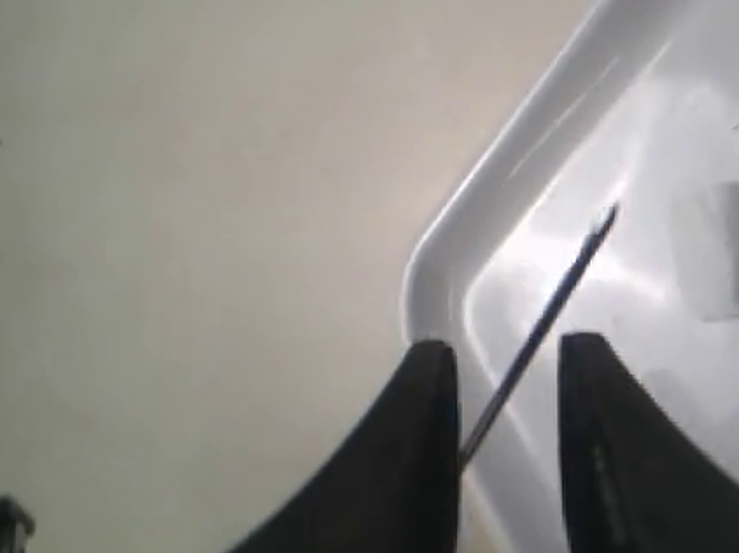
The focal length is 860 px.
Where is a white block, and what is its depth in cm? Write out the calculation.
Location: (720, 233)
Edge pixels: (707, 188), (737, 316)
Span in the image = sqrt((737 - 707)^2 + (316 - 188)^2) = 131 px
Physical span ≈ 2.7 cm
Distance from the camera = focal length * physical span / span in the image = 860 * 2.7 / 131 = 17.7 cm
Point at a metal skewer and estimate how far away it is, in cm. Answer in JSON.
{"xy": [596, 237], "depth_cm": 21.7}
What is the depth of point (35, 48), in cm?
52.9
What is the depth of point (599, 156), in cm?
21.7
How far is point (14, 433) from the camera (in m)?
0.527
